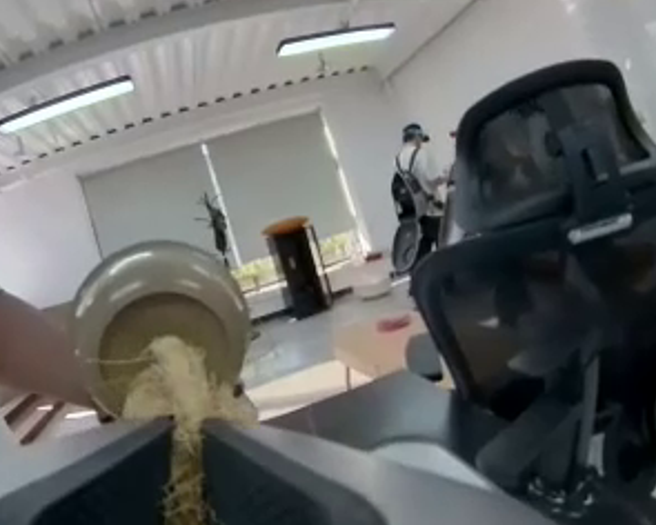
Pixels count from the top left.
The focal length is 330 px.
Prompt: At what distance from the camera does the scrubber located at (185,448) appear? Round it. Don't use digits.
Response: Ten centimetres.

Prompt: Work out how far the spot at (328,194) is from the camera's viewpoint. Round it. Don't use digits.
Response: Four hundred thirty centimetres.

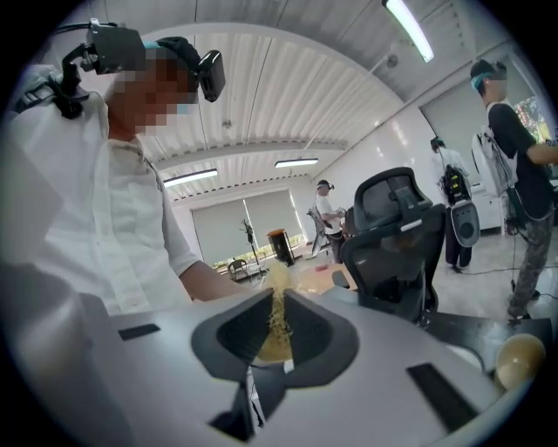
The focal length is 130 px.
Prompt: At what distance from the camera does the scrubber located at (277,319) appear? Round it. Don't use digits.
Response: Ten centimetres.

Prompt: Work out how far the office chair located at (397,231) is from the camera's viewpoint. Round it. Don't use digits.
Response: Thirty-seven centimetres.

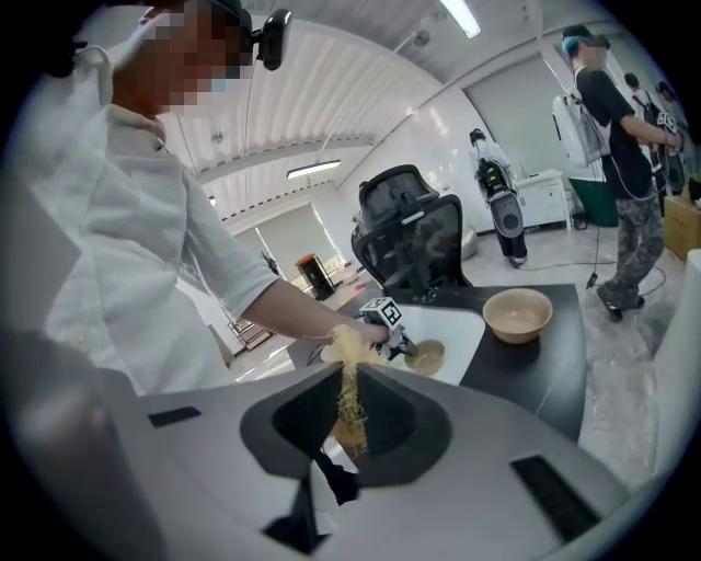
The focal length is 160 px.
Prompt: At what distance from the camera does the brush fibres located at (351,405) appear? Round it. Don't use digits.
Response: Nine centimetres.

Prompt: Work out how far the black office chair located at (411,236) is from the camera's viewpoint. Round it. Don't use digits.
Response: Sixty-five centimetres.

